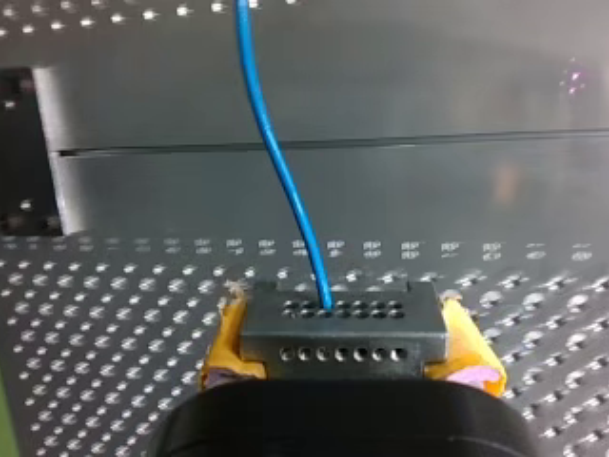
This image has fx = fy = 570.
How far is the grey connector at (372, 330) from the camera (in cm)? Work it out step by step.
Physical size ≈ 4.2 cm
Edge pixels: (240, 330), (444, 330)
Apparent size = 444 - 240 = 204 px
Distance = focal length × physical size / apparent size = 570 × 4.2 / 204 = 11.7 cm
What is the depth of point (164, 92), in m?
0.309
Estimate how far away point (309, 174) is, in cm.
29.7
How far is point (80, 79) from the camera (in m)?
0.322
